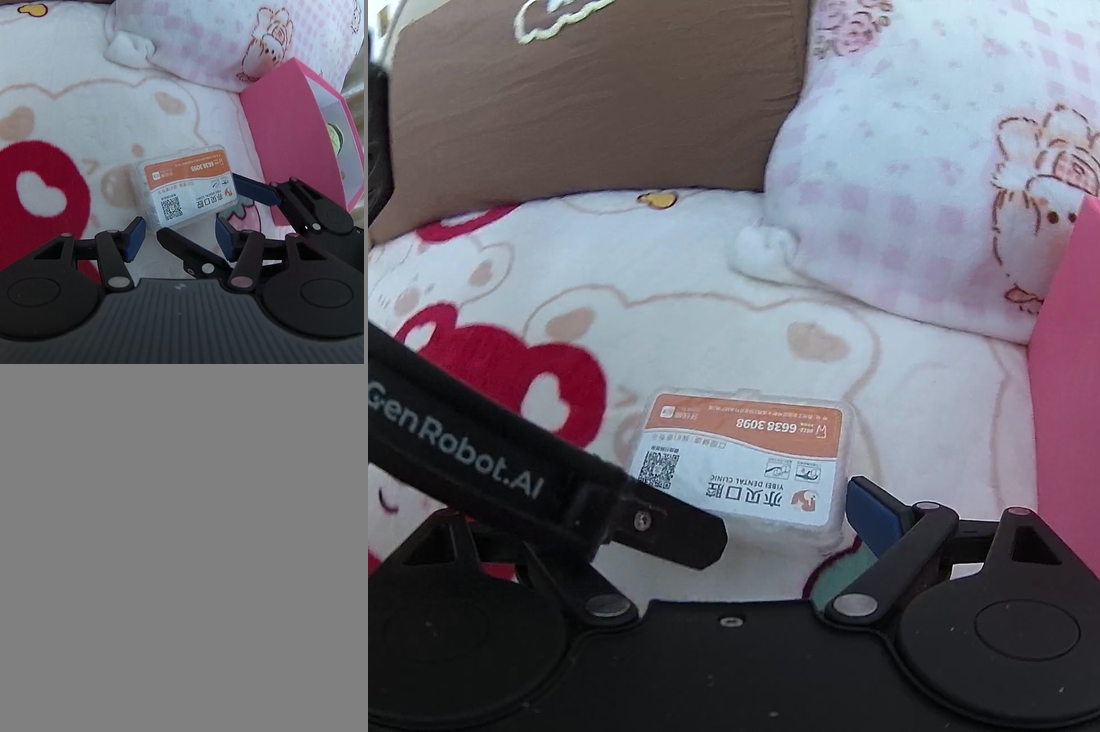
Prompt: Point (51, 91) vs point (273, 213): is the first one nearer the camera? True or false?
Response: true

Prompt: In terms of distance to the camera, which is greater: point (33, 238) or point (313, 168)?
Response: point (313, 168)

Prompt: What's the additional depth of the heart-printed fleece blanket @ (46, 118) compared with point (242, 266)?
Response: 64 mm

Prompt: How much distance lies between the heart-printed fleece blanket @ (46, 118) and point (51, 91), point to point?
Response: 26 mm

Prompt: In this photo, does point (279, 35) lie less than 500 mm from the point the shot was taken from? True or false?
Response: true

